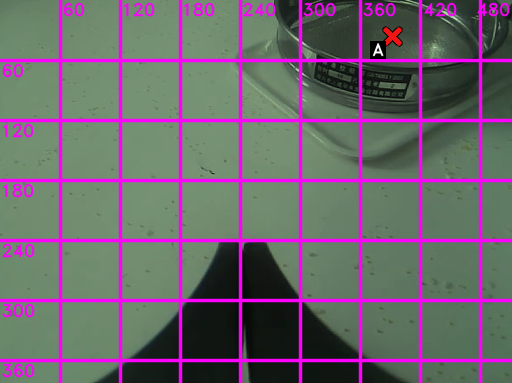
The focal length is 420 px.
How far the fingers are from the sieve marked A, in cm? Around 37.9cm.
